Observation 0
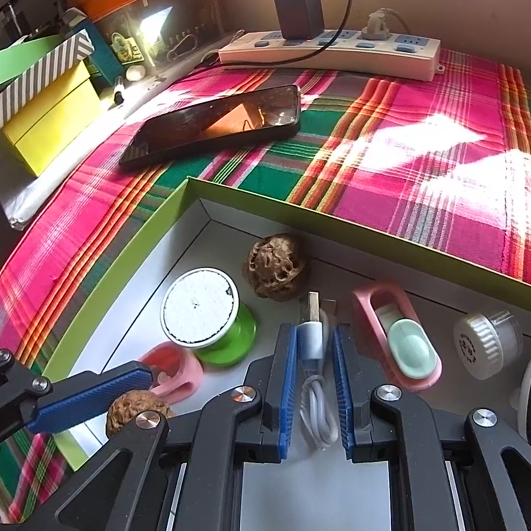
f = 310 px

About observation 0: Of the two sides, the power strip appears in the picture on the right.
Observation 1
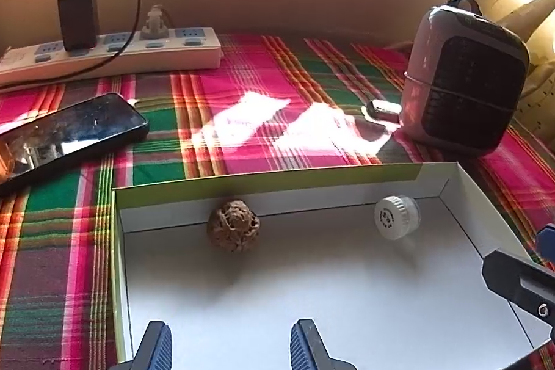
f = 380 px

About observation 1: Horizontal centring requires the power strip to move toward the right.
